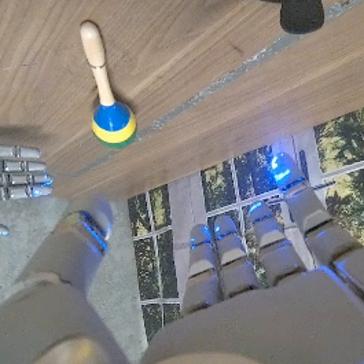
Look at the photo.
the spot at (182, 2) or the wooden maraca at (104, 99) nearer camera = spot at (182, 2)
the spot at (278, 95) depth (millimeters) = 457
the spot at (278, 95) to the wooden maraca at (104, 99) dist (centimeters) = 24.3
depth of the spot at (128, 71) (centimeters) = 38.4
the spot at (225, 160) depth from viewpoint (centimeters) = 74.1
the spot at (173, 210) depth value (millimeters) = 911
